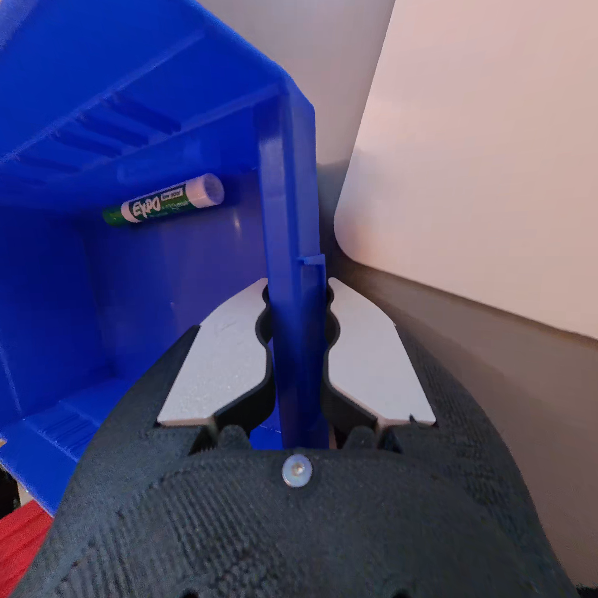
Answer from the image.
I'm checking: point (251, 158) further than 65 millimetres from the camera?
yes
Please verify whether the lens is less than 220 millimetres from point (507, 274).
yes
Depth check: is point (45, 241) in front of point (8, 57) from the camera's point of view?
no
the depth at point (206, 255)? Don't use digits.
one hundred seventy-eight millimetres
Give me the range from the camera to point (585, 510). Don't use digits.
one hundred twelve millimetres
